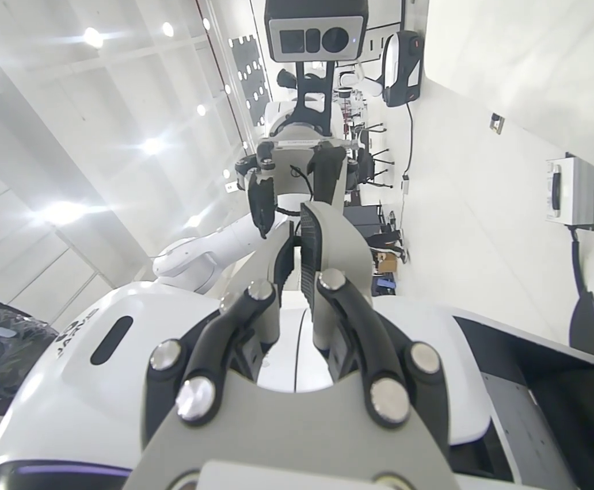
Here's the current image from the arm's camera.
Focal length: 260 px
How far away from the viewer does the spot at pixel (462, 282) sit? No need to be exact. I'd say 206 centimetres.
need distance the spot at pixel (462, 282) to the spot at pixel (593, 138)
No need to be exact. My estimate is 220 centimetres.
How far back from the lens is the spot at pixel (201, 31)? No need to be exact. The camera is 584 centimetres from the spot at pixel (201, 31).
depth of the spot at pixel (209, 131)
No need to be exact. Approximately 640 centimetres.
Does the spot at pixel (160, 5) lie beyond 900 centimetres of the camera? nope
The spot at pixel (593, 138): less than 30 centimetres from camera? yep
